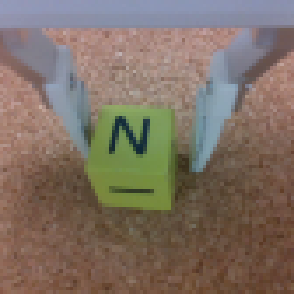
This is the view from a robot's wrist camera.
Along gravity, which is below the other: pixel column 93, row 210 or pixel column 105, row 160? pixel column 93, row 210
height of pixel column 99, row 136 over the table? ~3.4 cm
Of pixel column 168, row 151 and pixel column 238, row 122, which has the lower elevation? pixel column 238, row 122
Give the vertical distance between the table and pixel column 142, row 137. ~3.4 cm
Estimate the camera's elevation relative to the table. ~15.7 cm
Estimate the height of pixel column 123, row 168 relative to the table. ~3.3 cm
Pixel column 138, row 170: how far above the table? ~3.3 cm
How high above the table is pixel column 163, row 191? ~1.8 cm
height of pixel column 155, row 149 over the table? ~3.3 cm
